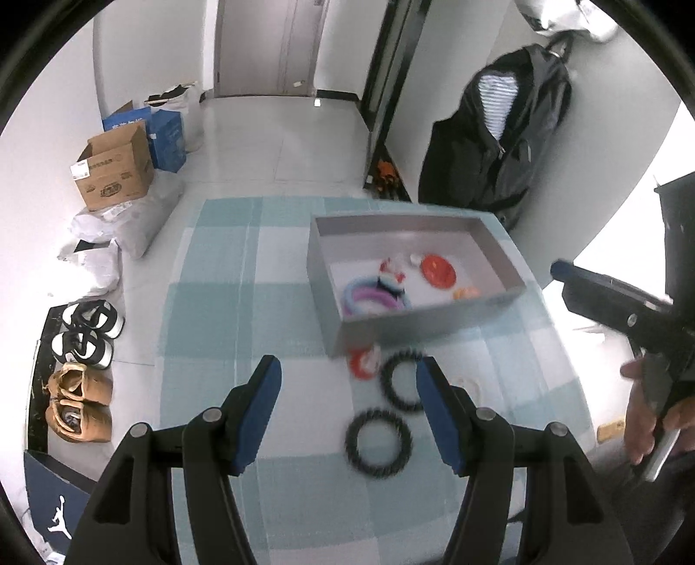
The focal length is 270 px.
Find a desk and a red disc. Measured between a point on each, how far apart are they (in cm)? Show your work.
Desk: at (209, 278), depth: about 22.3 cm
Red disc: at (438, 270), depth: about 27.4 cm
Gap across the image: about 22.4 cm
Depth gap = 27.4 - 22.3 = 5.1 cm
Straight-line distance = sqrt(gap across the image^2 + depth gap^2) = sqrt(22.4^2 + 5.1^2) = 23.0 cm
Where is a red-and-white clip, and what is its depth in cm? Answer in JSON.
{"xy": [363, 363], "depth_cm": 19.8}
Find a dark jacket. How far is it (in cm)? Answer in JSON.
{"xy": [495, 139], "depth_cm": 33.0}
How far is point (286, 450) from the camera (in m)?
0.160
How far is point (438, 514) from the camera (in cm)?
14.4
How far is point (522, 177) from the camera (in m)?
0.367
